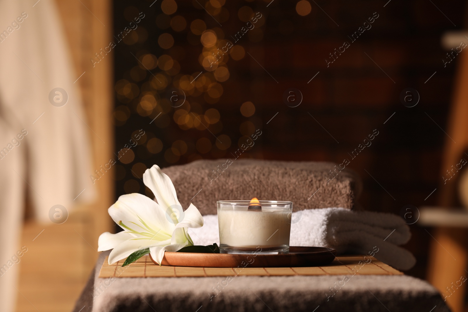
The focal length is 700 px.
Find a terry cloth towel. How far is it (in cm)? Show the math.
Pixel: (338, 234)
Opposite edges: (188, 230), (409, 237)
Size in the image = sqrt((409 - 188)**2 + (237 - 230)**2) = 221 px
Actual size ~ 29.9 cm
Distance = focal length * actual size / size in the image = 700 * 29.9 / 221 = 94.7 cm
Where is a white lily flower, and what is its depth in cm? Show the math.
Pixel: (149, 220)
Opposite edges: (98, 251), (192, 204)
Size in the image = sqrt((192 - 98)**2 + (251 - 204)**2) = 105 px
Actual size ~ 12.5 cm
Distance = focal length * actual size / size in the image = 700 * 12.5 / 105 = 83.3 cm
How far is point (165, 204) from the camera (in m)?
0.839
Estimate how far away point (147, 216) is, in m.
0.831
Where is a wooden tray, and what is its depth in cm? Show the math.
Pixel: (252, 259)
Opposite edges: (152, 260), (333, 256)
Size in the image = sqrt((333 - 152)**2 + (260 - 256)**2) = 181 px
Actual size ~ 20.7 cm
Distance = focal length * actual size / size in the image = 700 * 20.7 / 181 = 80.1 cm
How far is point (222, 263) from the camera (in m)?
0.798
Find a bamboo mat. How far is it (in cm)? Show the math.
Pixel: (197, 271)
Opposite edges: (99, 273), (399, 271)
Size in the image = sqrt((399 - 99)**2 + (273 - 271)**2) = 300 px
Actual size ~ 33.4 cm
Distance = focal length * actual size / size in the image = 700 * 33.4 / 300 = 77.9 cm
